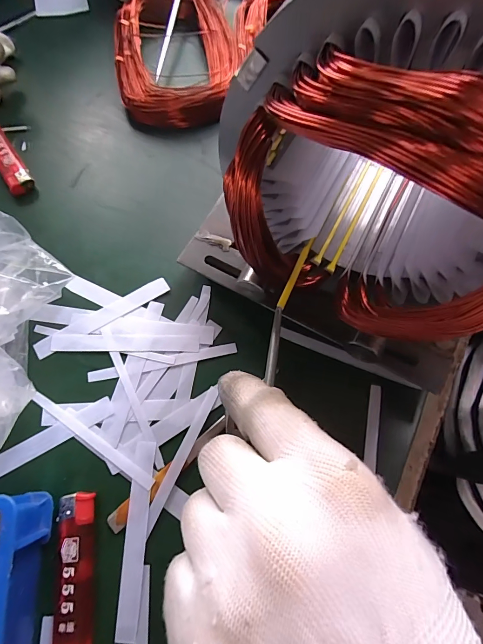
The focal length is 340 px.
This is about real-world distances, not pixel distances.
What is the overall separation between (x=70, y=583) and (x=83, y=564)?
1.1 centimetres

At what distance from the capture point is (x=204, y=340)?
25.2 centimetres

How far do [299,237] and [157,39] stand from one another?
332 mm

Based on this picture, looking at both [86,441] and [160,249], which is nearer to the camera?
[86,441]

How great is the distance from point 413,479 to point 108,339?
233mm

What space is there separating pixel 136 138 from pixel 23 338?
8.47 inches

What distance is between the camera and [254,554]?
8.9cm

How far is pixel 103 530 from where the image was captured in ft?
0.646

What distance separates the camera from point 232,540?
0.311 feet

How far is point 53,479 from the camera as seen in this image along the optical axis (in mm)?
207

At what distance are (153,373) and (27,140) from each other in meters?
0.260

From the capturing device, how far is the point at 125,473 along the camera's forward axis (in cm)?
21.2

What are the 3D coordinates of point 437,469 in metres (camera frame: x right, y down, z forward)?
(0.189, 0.147, 0.355)

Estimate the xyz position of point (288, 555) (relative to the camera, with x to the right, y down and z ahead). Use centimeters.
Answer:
(1.1, 6.0, 8.7)

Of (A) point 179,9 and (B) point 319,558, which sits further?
(A) point 179,9

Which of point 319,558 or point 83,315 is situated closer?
point 319,558

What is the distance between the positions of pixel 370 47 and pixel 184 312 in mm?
187

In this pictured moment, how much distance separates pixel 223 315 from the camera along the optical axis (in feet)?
0.857

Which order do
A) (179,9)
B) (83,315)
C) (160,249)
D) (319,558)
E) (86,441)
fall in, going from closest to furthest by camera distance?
(319,558) → (86,441) → (83,315) → (160,249) → (179,9)

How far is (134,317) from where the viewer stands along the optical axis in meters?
0.253

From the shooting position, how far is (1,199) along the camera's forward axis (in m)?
0.280

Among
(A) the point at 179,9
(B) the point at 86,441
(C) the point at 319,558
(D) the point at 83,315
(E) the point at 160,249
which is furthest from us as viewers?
(A) the point at 179,9

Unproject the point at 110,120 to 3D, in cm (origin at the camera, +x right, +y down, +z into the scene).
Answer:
(-13.0, -19.5, 32.8)
